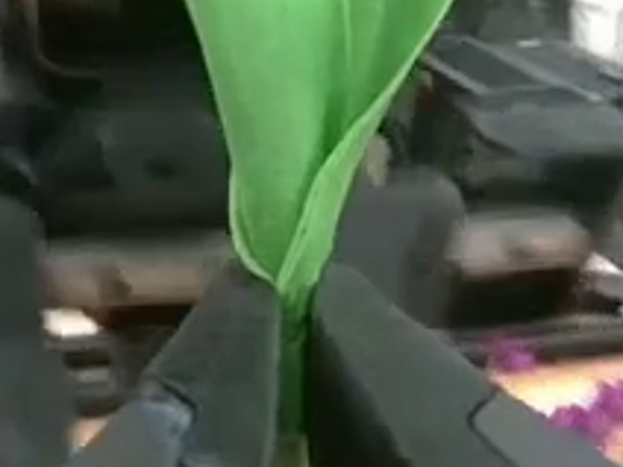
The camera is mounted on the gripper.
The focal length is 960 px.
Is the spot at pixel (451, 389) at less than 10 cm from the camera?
yes
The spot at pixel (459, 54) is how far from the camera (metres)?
around 2.475 m
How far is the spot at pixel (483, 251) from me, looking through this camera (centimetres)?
around 19.2 cm
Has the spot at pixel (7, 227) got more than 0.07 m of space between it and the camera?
yes
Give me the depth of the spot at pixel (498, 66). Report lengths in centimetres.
around 240.3 cm
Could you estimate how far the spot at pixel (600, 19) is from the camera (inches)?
around 106.8 in
